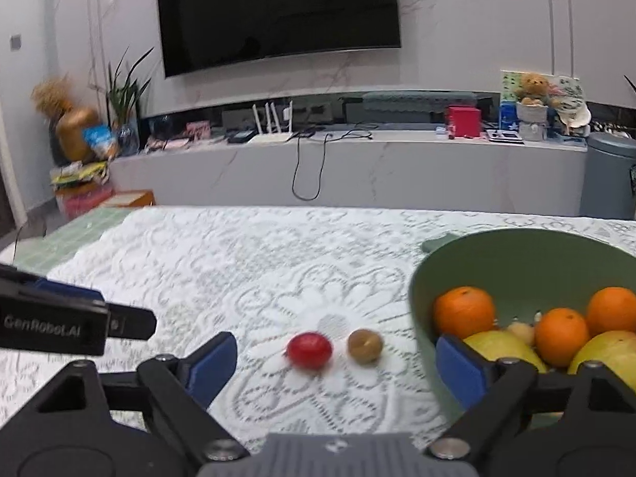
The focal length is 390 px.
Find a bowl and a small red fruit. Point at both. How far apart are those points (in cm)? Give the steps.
Bowl: pixel (530, 270), depth ≈ 29.4 cm
Small red fruit: pixel (307, 350), depth ≈ 27.5 cm
Difference across the image ≈ 19.1 cm
Depth difference = 29.4 − 27.5 = 1.9 cm
Distance = √(difference across the image² + depth difference²) = √(19.1² + 1.9²) = 19.2 cm
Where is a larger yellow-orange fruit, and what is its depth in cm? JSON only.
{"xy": [465, 310], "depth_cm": 24.4}
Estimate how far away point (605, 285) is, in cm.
25.4
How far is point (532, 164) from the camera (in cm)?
141.7
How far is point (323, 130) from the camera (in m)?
1.756
